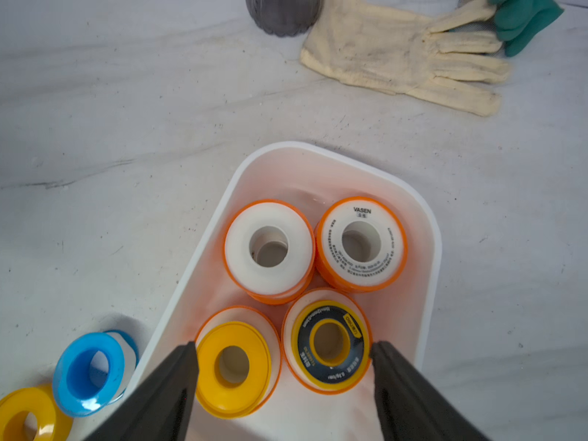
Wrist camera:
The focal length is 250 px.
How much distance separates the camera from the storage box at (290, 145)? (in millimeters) 208
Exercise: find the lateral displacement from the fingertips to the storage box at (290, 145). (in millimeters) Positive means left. -7
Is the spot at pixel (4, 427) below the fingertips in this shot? yes
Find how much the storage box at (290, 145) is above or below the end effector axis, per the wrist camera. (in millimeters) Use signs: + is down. -44
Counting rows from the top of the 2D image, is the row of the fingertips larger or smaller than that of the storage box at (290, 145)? larger
